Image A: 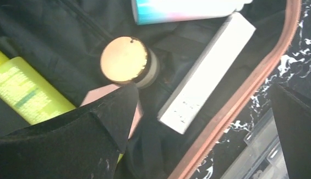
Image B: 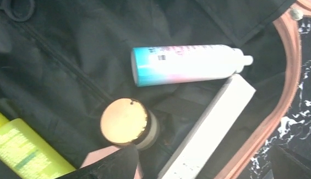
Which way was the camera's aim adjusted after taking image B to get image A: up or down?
Down.
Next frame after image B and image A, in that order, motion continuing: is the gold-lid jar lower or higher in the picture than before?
Higher.
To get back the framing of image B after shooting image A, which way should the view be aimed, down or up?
Up.
